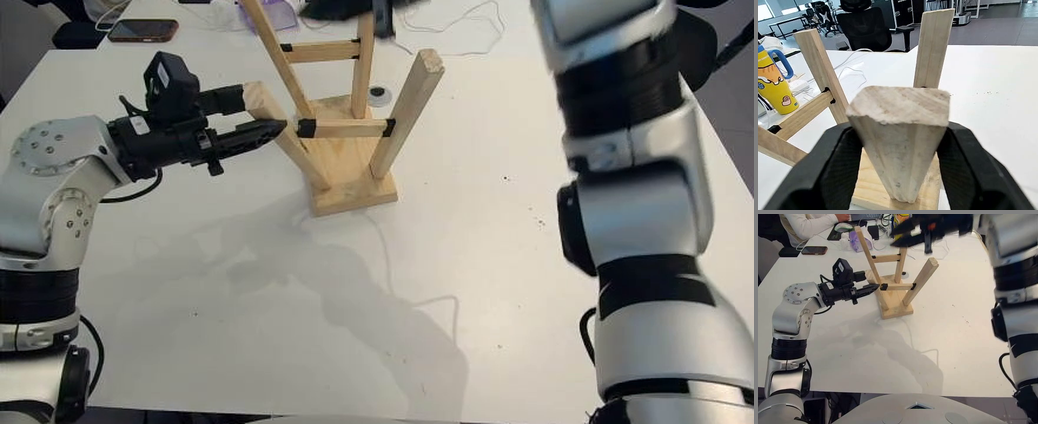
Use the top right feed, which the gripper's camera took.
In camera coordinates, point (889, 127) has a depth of 6.6 centimeters.
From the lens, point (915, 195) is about 14.8 centimeters away.
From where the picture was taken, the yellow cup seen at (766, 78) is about 45.5 centimeters away.
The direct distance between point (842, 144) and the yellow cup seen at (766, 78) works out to 53.7 centimeters.
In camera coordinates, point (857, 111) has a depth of 6.8 centimeters.
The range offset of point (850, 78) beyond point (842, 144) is 59.2 centimeters.
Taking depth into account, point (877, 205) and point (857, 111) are 19.0 centimeters apart.
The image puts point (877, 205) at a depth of 20.3 centimeters.
